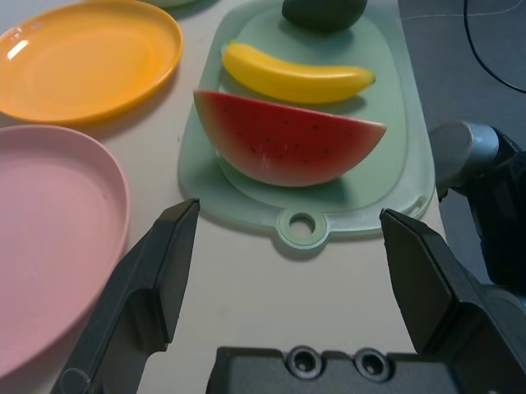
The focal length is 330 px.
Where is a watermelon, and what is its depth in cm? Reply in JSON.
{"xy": [288, 139], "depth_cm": 20.5}
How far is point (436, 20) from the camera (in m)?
1.73
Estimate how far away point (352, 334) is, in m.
0.18
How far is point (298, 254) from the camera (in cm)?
20.8
